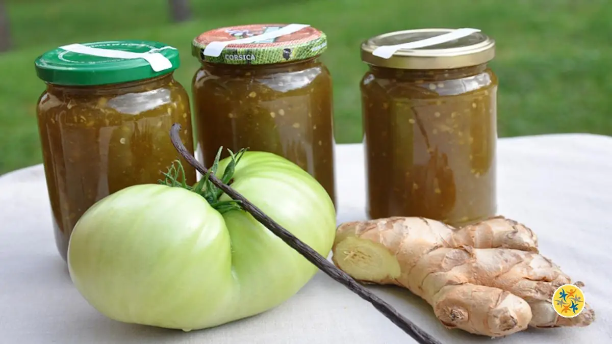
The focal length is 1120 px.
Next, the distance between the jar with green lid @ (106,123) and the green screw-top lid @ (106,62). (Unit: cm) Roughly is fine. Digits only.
3
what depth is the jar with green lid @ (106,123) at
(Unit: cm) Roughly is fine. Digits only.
63
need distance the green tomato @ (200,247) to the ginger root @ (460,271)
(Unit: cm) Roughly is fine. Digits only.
14
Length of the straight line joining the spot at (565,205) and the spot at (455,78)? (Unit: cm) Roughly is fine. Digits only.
13
